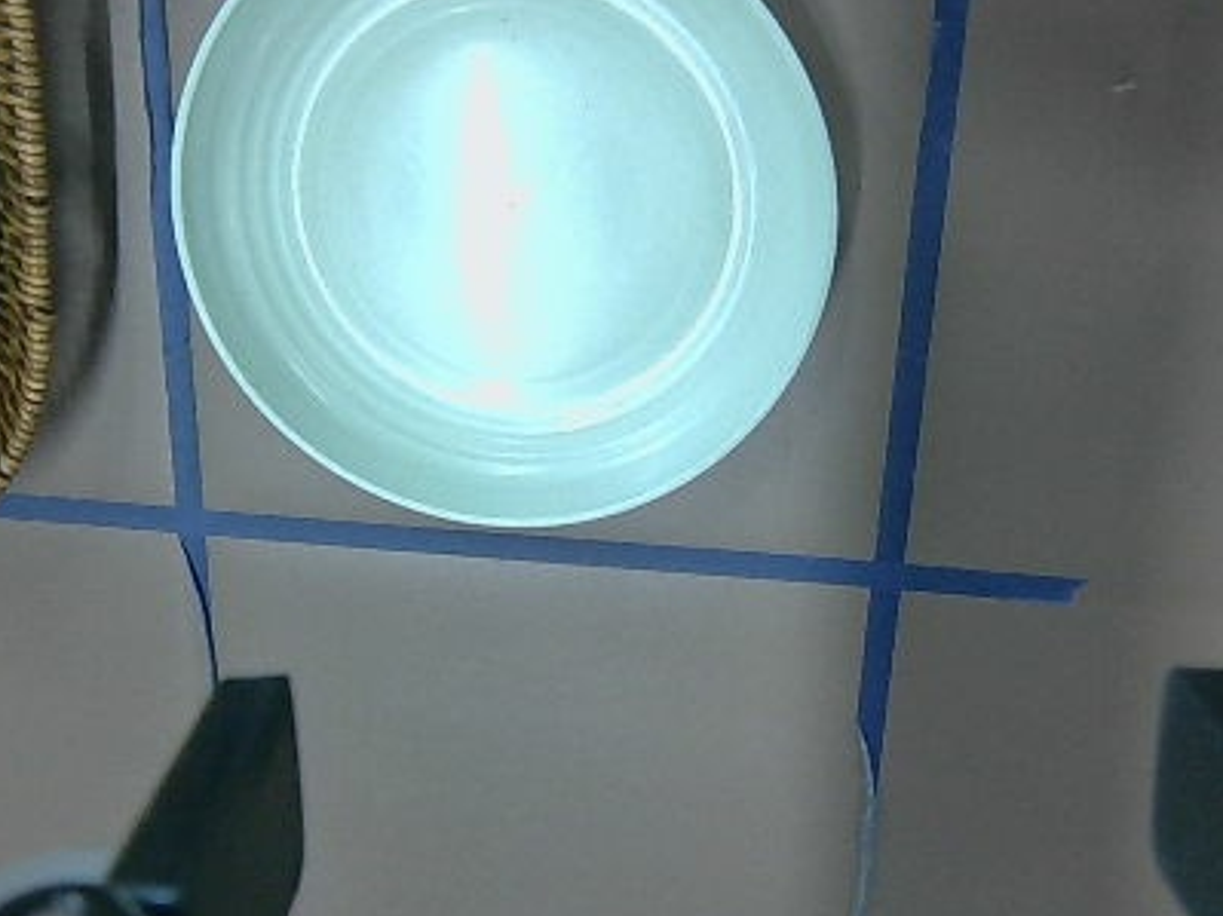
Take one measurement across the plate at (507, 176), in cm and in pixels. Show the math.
True size ≈ 19.6 cm
Edges: (176, 197), (835, 197)
Size in pixels = 835 - 176 = 659 px
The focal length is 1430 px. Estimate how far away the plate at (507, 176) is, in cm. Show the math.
Depth = focal length × true size / size in pixels = 1430 × 19.6 / 659 = 42.5 cm
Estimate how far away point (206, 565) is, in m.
0.499
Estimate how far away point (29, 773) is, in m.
0.539
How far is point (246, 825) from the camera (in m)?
0.124
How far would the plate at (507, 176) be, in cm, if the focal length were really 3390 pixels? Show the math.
Depth = focal length × true size / size in pixels = 3390 × 19.6 / 659 = 100.8 cm
